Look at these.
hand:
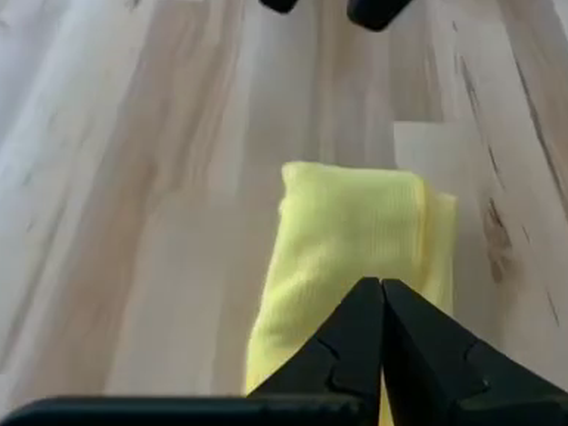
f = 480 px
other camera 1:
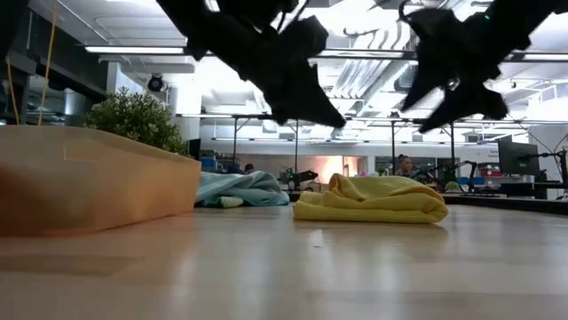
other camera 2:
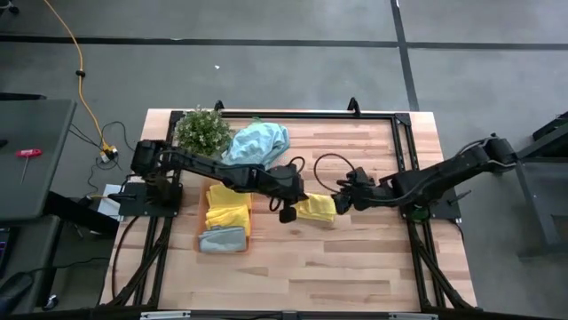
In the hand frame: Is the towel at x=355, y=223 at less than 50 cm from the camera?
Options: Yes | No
Yes

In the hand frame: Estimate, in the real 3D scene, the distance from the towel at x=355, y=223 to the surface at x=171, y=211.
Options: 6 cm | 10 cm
10 cm

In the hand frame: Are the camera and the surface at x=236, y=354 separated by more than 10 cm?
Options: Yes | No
Yes

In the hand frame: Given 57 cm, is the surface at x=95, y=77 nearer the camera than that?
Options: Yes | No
Yes

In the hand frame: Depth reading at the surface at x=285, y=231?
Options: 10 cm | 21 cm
21 cm

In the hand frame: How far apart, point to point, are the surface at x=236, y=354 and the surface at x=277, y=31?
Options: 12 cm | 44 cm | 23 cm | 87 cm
23 cm

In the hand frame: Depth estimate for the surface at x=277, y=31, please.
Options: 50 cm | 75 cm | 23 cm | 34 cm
34 cm

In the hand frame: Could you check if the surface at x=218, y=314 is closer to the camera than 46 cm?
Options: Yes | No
Yes

